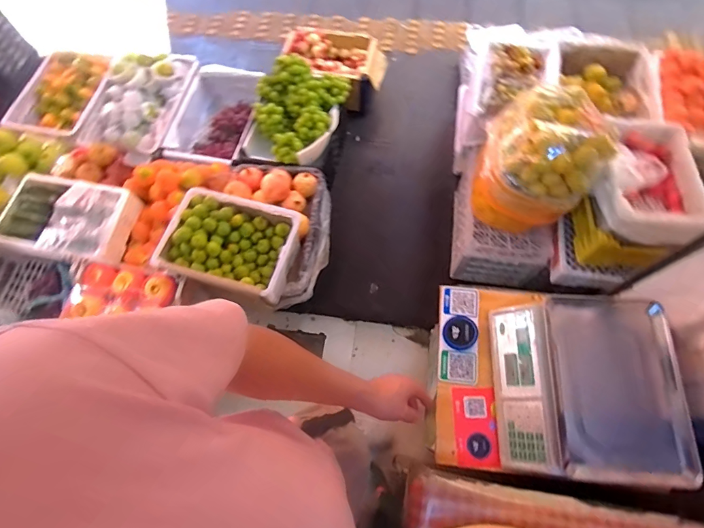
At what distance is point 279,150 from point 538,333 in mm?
1079

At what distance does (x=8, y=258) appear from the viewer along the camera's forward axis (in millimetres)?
1315

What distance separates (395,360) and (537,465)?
0.800m

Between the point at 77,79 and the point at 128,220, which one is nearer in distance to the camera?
the point at 128,220

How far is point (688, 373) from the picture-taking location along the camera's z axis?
77.3 centimetres

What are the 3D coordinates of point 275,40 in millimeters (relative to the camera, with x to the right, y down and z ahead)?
(-437, -1274, 2218)

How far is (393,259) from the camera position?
1602 mm

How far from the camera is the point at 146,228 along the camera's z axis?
4.743 ft

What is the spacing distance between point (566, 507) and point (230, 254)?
1034mm

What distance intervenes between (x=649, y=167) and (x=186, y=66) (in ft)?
5.835

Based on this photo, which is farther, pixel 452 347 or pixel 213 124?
pixel 213 124

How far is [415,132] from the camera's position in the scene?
1912 mm

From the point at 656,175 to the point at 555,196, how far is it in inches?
12.41

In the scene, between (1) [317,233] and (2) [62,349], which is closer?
(2) [62,349]

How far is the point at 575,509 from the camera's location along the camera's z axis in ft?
2.064

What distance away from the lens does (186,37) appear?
2.368 m

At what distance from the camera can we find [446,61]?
2105mm

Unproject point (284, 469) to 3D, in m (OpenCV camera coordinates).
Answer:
(-0.062, 0.189, 0.359)

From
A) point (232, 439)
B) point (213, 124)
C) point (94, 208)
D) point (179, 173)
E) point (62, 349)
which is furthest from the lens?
point (213, 124)

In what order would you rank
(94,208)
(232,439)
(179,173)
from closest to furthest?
(232,439), (94,208), (179,173)

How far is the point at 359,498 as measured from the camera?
2.047 ft

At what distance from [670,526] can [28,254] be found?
1835mm

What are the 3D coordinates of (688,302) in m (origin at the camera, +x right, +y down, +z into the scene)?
(0.662, 0.076, 0.764)
